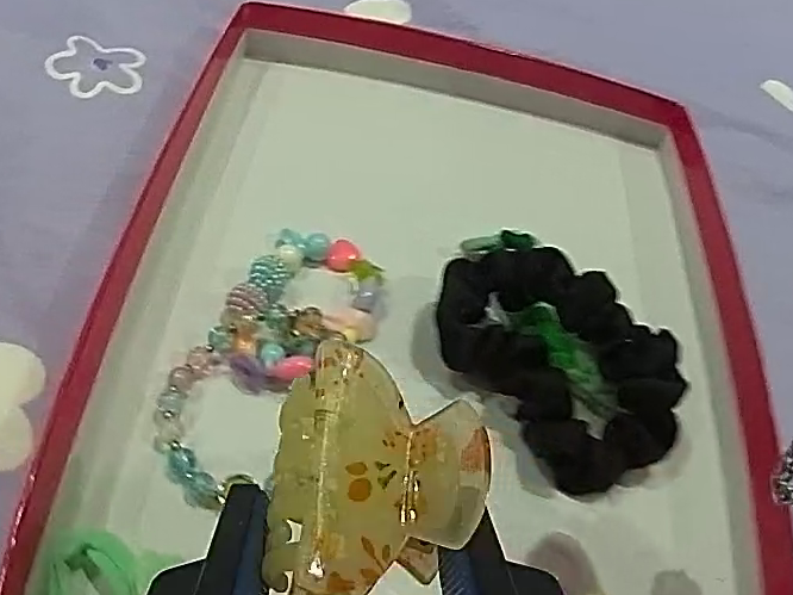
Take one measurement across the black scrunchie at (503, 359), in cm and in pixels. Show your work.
True span ~ 8.8 cm
Edge pixels: (473, 255), (657, 459)
Span in pixels = sqrt((657 - 473)**2 + (459 - 255)**2) = 275 px
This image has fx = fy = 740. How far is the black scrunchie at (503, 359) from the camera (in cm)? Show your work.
Depth = focal length * true span / span in pixels = 740 * 8.8 / 275 = 23.7 cm
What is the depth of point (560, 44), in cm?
35.2
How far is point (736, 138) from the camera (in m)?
0.341
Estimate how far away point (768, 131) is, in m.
0.351
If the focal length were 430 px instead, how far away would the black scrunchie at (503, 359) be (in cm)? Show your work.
Depth = focal length * true span / span in pixels = 430 * 8.8 / 275 = 13.8 cm
